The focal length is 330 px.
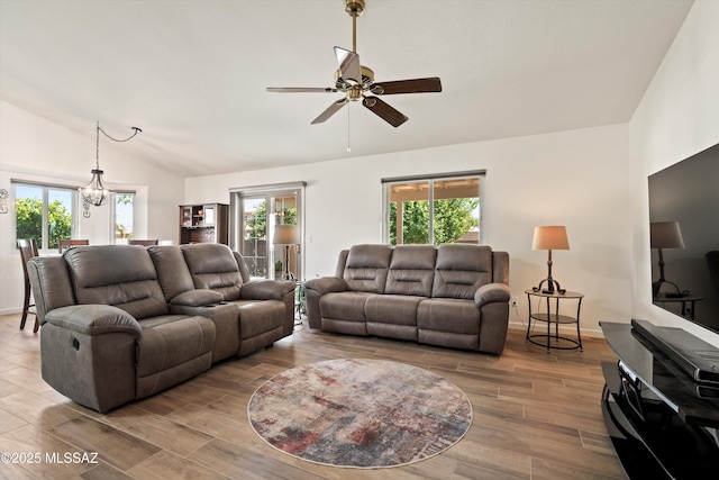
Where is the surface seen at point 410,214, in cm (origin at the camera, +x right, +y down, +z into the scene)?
(78, -39, 504)

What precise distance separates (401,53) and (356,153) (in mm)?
2311

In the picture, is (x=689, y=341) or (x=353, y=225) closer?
(x=689, y=341)

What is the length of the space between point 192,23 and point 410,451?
12.1 feet

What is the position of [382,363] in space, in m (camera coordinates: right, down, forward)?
(0.21, 1.13, 3.04)

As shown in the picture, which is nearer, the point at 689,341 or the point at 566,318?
the point at 689,341

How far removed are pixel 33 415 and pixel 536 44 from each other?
14.7 feet

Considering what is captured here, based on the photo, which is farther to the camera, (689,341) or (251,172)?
(251,172)

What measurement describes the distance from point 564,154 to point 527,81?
130cm

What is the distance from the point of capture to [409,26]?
2652 mm

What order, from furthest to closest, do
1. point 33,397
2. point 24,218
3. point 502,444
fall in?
point 24,218, point 33,397, point 502,444

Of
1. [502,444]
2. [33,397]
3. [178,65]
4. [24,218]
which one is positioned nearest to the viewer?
[502,444]

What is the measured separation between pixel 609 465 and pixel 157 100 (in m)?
5.43

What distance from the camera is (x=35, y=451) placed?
5.71ft

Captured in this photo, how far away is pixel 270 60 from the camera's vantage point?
326cm

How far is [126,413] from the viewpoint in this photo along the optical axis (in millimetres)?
2143

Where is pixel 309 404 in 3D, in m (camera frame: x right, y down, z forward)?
(-0.34, 1.12, 2.28)

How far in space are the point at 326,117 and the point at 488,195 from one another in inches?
101

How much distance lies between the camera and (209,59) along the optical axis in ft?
11.0

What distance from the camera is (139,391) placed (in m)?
2.26

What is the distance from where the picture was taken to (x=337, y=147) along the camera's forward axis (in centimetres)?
506

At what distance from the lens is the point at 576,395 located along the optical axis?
2.41 m

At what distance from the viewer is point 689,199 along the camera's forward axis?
1.72 meters
